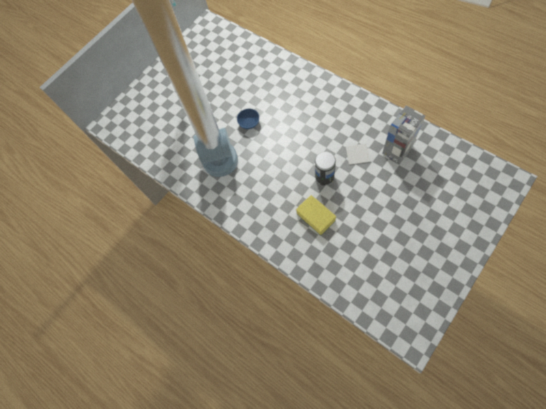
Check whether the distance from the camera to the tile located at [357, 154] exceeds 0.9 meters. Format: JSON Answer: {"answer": true}
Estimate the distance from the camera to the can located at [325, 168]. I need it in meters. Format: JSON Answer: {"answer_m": 1.24}
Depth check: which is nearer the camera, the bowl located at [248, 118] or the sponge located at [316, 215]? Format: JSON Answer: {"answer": "sponge"}
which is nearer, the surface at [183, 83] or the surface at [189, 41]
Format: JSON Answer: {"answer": "surface at [183, 83]"}
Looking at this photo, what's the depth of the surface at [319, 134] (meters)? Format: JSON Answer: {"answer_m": 1.43}
